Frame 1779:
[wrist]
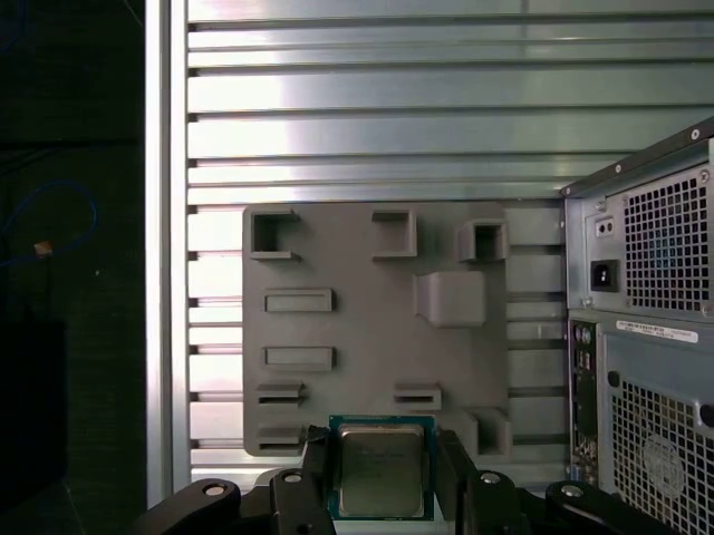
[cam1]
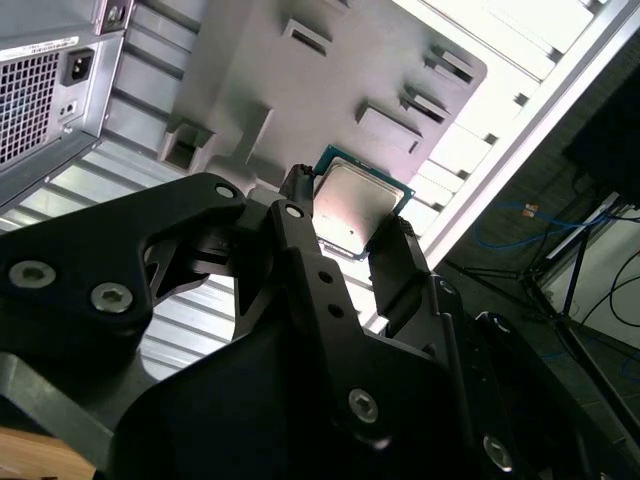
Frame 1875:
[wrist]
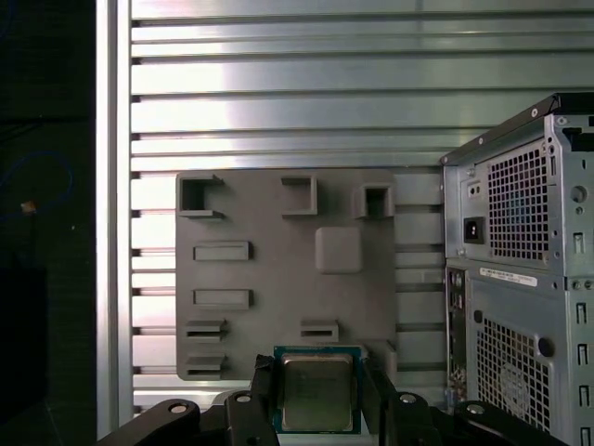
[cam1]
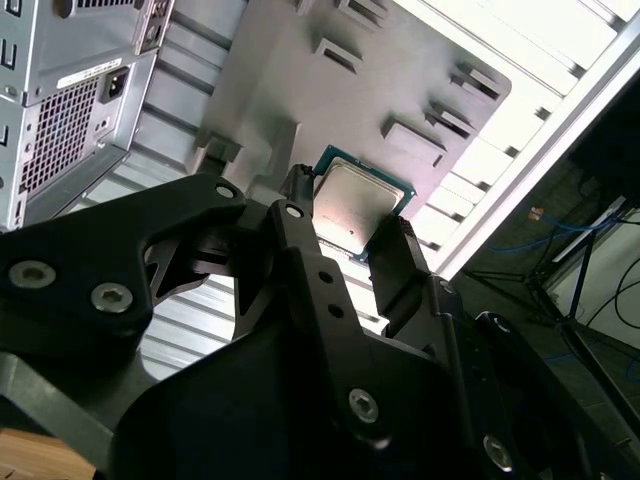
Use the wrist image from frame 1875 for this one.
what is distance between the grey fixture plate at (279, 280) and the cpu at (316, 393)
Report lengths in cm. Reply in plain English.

The distance from the grey fixture plate at (279, 280) to the cpu at (316, 393) is 22 cm.

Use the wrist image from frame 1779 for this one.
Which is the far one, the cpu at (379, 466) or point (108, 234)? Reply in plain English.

Between the cpu at (379, 466) and point (108, 234), the object deeper in the scene is point (108, 234).

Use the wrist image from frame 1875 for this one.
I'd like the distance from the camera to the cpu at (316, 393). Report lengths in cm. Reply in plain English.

The photo places the cpu at (316, 393) at a depth of 15 cm.

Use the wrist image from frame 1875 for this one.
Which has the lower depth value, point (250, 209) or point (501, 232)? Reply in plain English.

Of point (250, 209) and point (501, 232), the one in front from the camera's view is point (501, 232).

